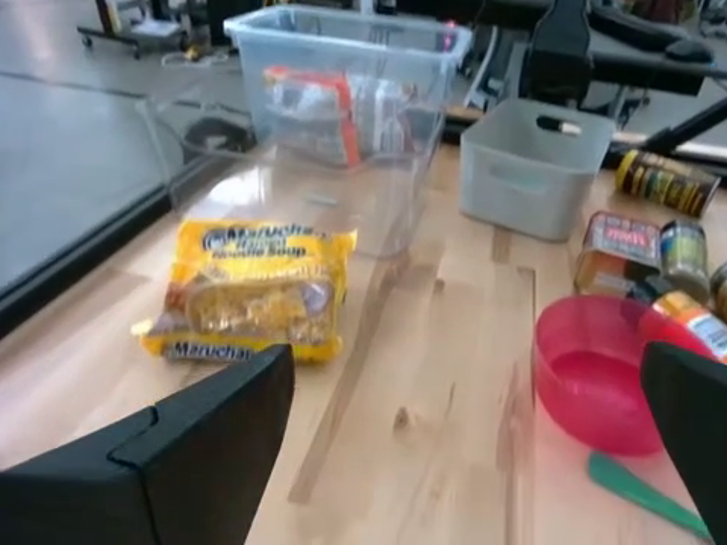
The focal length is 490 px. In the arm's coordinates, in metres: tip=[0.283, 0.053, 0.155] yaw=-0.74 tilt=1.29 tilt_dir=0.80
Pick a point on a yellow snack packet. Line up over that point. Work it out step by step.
Yellow snack packet: pixel (258, 279)
Spot straight below the gripper: below the picture
Offset right in the picture ~ -0.114 m
Offset up in the picture ~ 0.195 m
Picture right, in the arm's axes = (cos(yaw), sin(yaw)) = (cos(-0.74), sin(-0.74)) = (0.738, -0.674)
Picture up, in the arm's axes = (-sin(yaw), cos(yaw)) = (0.674, 0.738)
Move = offset right * picture right + offset up * picture up = -0.114 * (0.738, -0.674) + 0.195 * (0.674, 0.738) = (0.047, 0.221) m
Goal = tip + move = (0.283, 0.053) + (0.047, 0.221) = (0.330, 0.274) m
Distance to move = sqrt(0.047**2 + 0.221**2) = 0.226 m
Lined up before moving (within 0.02 m)? 0.226 >= 0.02, so no
